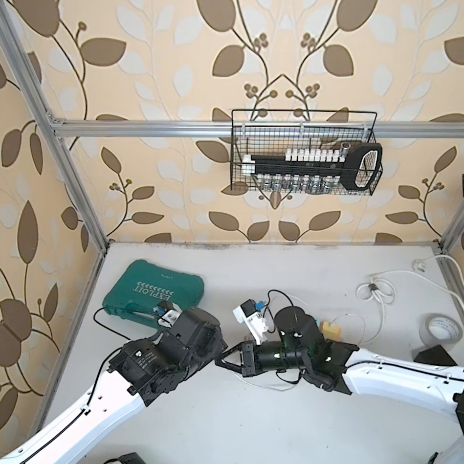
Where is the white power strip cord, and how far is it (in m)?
(443, 269), 1.181 m
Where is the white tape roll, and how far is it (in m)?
(435, 329), 1.008 m
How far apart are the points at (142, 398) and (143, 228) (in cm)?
83.7
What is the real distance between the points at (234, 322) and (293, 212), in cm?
56.6
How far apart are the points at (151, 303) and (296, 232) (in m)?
0.54
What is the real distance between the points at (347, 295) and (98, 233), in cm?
84.2
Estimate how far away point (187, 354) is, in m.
0.54
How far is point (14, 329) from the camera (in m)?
0.82
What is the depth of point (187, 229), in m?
1.22
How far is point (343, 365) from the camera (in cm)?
59.4
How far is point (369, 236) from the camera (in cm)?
124.0
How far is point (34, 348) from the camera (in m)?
0.91
